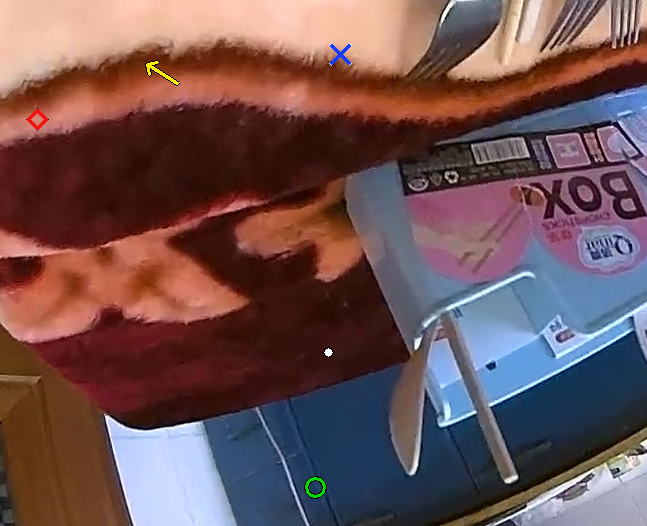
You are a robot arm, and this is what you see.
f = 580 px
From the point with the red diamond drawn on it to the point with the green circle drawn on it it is 124 cm.
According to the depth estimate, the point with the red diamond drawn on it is 16 cm from the camera.
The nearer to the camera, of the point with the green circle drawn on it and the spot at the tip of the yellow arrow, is the spot at the tip of the yellow arrow.
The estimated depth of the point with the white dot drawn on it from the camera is 44 cm.
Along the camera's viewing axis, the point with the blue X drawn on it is 18 cm out.
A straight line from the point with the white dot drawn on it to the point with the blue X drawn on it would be 29 cm long.
